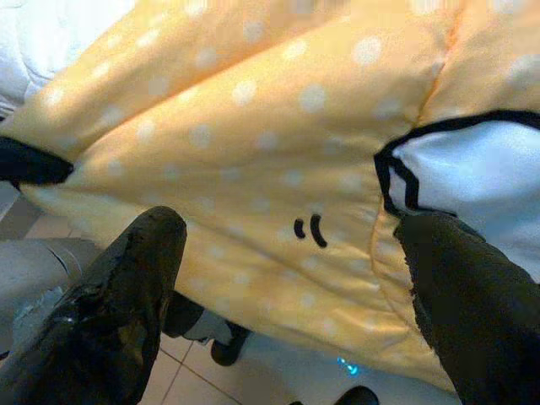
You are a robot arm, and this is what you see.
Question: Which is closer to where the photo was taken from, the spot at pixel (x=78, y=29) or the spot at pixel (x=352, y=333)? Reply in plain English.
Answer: Between the spot at pixel (x=78, y=29) and the spot at pixel (x=352, y=333), the one more in the foreground is the spot at pixel (x=352, y=333).

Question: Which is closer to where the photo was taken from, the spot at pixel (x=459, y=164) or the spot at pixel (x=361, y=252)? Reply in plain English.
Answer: Between the spot at pixel (x=459, y=164) and the spot at pixel (x=361, y=252), the one more in the foreground is the spot at pixel (x=459, y=164).

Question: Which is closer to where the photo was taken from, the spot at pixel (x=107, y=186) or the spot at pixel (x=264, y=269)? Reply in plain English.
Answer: Between the spot at pixel (x=107, y=186) and the spot at pixel (x=264, y=269), the one more in the foreground is the spot at pixel (x=107, y=186).

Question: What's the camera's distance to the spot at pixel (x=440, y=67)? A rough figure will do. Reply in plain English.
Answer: Looking through the camera, the spot at pixel (x=440, y=67) is about 5 inches away.

